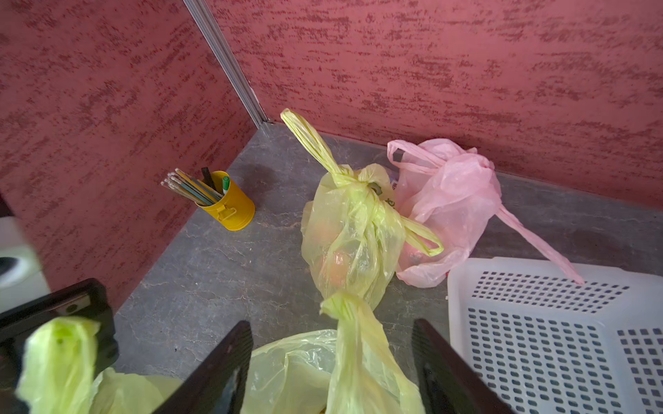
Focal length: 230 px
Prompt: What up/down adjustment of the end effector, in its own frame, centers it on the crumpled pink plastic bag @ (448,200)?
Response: 5.7 cm down

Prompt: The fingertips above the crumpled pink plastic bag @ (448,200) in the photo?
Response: no

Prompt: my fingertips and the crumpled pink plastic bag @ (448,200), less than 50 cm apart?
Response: yes

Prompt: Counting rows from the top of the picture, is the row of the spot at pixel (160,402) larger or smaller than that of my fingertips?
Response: larger

